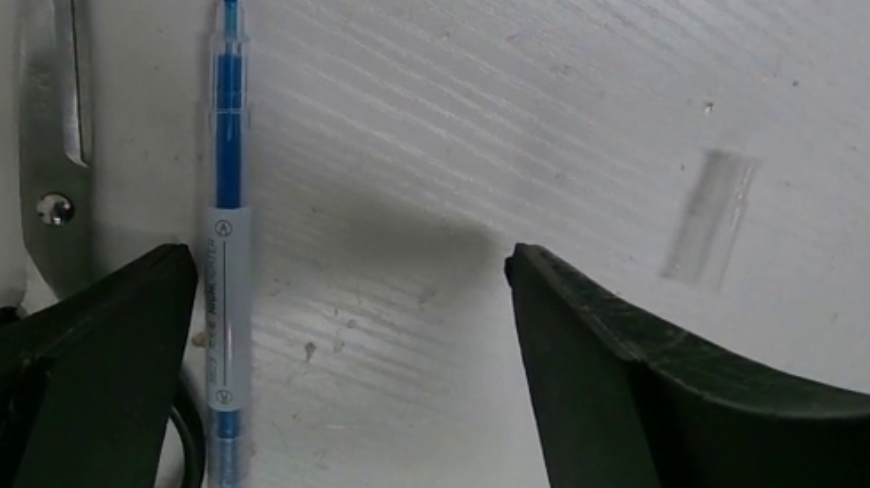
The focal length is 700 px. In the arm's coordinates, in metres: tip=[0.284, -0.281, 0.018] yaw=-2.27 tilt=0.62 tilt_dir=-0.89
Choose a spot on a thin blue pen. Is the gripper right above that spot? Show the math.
Thin blue pen: pixel (228, 219)
Where the gripper would land: (348, 245)
Offset right in the picture ~ -0.026 m
Offset up in the picture ~ 0.008 m
Picture right, in the arm's axes = (cos(yaw), sin(yaw)) = (cos(-2.27), sin(-2.27)) = (-0.644, -0.765)
Picture up, in the arm's axes = (-sin(yaw), cos(yaw)) = (0.765, -0.644)
Move = offset right * picture right + offset up * picture up = -0.026 * (-0.644, -0.765) + 0.008 * (0.765, -0.644) = (0.023, 0.015) m
Target = tip + move = (0.284, -0.281) + (0.023, 0.015) = (0.307, -0.266) m
Distance to move = sqrt(0.023**2 + 0.015**2) = 0.027 m
Lined up (within 0.02 m)? 0.027 >= 0.02, so no
